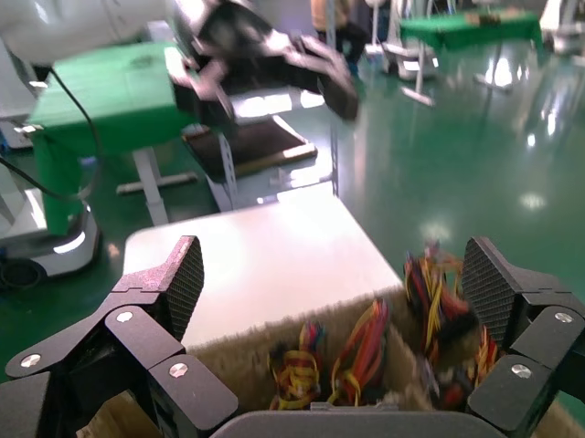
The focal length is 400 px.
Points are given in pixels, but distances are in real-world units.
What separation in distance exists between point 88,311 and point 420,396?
65.37 inches

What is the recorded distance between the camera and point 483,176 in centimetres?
239.2

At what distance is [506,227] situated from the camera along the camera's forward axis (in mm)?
1978

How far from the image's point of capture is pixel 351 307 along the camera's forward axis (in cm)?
42.5

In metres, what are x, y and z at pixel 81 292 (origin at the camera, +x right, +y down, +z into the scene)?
(-0.930, 0.326, 1.784)

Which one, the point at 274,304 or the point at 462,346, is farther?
the point at 274,304

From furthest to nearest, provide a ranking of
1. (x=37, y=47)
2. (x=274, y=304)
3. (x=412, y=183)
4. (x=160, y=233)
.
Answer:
1. (x=412, y=183)
2. (x=160, y=233)
3. (x=274, y=304)
4. (x=37, y=47)

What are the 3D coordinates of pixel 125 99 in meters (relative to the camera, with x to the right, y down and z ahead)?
(-0.567, -0.409, 1.377)

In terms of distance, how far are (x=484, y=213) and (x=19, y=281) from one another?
226.7 cm

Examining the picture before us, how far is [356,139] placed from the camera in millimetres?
2976

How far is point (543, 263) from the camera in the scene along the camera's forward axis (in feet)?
5.727

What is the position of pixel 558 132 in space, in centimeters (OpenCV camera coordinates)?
(192.8, -62.5, 280.0)

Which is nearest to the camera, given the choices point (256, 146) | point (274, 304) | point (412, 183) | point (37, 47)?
point (37, 47)

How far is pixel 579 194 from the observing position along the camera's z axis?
215.0 cm

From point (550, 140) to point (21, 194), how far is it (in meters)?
3.189

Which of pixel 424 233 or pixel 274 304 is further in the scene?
pixel 424 233

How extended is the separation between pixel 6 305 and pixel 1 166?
60.0cm

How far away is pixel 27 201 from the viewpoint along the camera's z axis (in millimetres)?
1885

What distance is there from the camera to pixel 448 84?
384.1 centimetres

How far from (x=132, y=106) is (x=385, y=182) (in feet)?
5.101

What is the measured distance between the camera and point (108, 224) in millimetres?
2205

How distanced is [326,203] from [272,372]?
71.3 centimetres

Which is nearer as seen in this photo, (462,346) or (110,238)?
(462,346)
